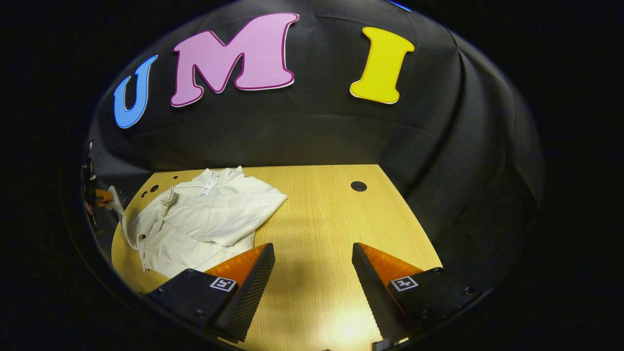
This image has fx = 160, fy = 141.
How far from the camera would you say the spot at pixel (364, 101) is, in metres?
It's 0.396 m away.

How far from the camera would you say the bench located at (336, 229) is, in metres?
It's 0.361 m away.

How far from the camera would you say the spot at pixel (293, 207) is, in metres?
It's 0.415 m away.

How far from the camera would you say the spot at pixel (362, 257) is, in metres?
It's 0.112 m away.

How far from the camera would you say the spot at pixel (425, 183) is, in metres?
It's 0.562 m away.

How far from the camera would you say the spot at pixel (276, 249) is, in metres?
It's 0.306 m away.

